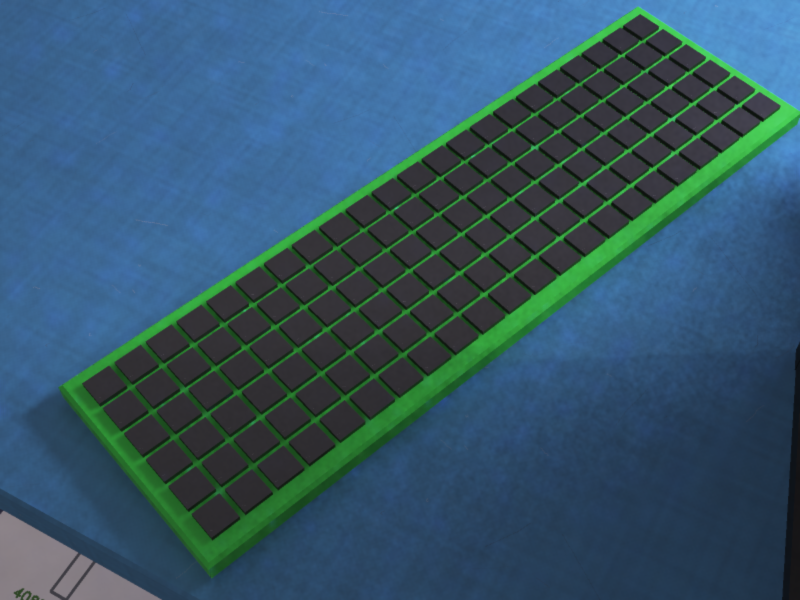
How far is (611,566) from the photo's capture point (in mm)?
528

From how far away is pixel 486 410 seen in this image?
578 millimetres

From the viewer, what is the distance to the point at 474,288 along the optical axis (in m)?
0.60

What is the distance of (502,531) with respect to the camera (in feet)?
1.77

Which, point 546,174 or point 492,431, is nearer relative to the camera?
point 492,431

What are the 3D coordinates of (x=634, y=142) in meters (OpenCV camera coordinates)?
(0.136, -0.091, 0.663)

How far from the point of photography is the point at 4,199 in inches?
26.24

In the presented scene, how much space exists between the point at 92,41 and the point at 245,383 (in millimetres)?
300

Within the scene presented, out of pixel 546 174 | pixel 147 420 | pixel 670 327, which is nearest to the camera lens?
pixel 147 420

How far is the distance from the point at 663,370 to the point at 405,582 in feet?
0.58

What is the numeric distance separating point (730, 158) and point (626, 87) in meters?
0.08

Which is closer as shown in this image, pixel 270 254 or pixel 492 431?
pixel 492 431

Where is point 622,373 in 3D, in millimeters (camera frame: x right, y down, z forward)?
(115, 38, 590)

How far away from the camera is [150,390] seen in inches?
22.37

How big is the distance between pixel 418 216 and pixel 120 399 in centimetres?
18.9

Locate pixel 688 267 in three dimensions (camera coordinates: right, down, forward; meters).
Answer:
(0.159, -0.018, 0.629)

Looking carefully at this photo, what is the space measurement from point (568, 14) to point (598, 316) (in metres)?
0.24

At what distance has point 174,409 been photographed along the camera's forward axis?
562 mm

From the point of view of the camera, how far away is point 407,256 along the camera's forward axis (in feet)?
2.02

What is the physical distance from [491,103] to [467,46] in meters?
0.07

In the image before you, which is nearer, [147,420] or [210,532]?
[210,532]

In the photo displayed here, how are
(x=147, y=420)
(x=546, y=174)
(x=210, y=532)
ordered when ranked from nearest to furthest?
(x=210, y=532) → (x=147, y=420) → (x=546, y=174)

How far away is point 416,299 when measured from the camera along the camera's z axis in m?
0.60
